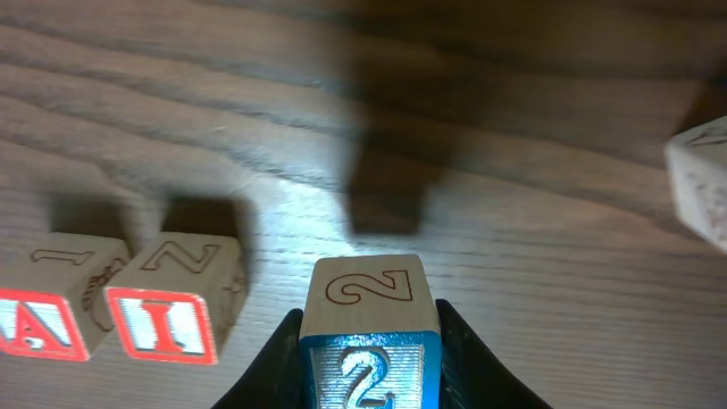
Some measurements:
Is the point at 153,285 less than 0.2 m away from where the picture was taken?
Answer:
Yes.
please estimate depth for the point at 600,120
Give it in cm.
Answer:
10.3 cm or so.
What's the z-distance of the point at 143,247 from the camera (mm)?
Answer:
The depth is 134 mm.
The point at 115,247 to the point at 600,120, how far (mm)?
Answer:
My estimate is 160 mm.
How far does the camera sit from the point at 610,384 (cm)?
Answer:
15.1 cm or so.
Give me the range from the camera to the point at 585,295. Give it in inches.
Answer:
5.2 in, roughly.
